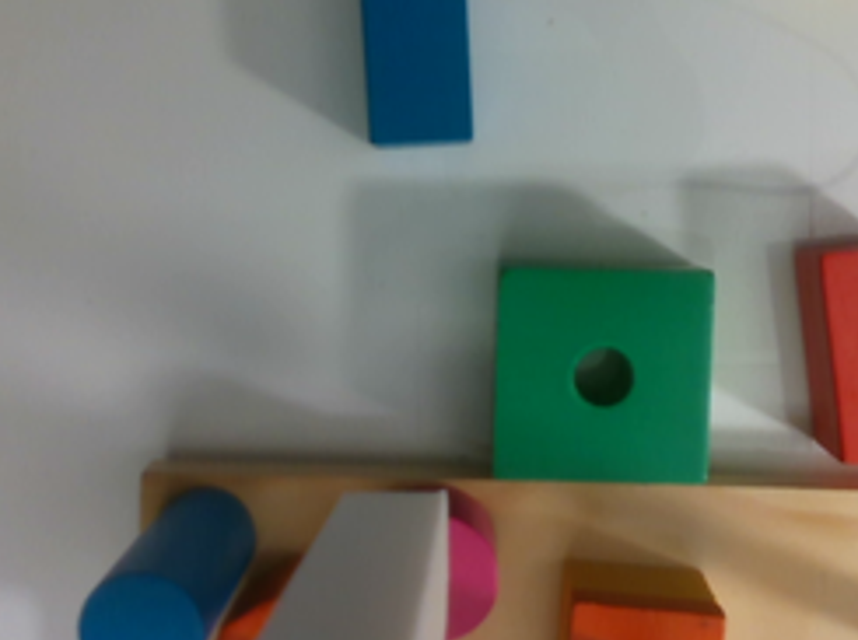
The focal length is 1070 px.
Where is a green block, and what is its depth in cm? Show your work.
Location: (558, 431)
Opposite edges: (499, 375), (709, 375)
Size in the image = 709 − 499 = 210 px
True size ≈ 5.8 cm
Distance from the camera = focal length × true size ÷ size in the image = 1070 × 5.8 ÷ 210 = 29.6 cm
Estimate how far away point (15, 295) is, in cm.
32.2
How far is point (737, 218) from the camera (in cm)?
32.4
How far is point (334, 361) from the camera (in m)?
0.325
